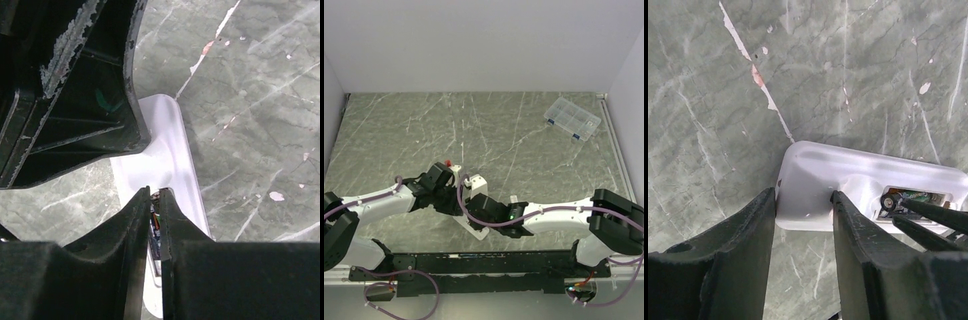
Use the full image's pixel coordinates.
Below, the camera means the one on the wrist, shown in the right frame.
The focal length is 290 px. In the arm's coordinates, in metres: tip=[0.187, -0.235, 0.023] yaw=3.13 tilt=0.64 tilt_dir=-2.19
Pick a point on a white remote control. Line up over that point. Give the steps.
White remote control: pixel (848, 166)
Spot straight below the gripper: (803, 193)
Offset right in the image ≈ 0.025 m
Offset up in the image ≈ 0.013 m
Image right, in the arm's axes = (cos(yaw), sin(yaw)) = (cos(3.13), sin(3.13)) = (-1.000, 0.012)
Image up, in the arm's axes = (-sin(yaw), cos(yaw)) = (-0.012, -1.000)
Move = offset right × image right + offset up × image up = 0.025 × (-1.000, 0.012) + 0.013 × (-0.012, -1.000) = (-0.025, -0.013) m
Target = tip + move = (0.187, -0.235) + (-0.025, -0.013) = (0.162, -0.248) m
Distance to move = √((-0.025)² + (-0.013)²) = 0.028 m
Already lined up (within 0.02 m)? 0.028 ≥ 0.02, so no
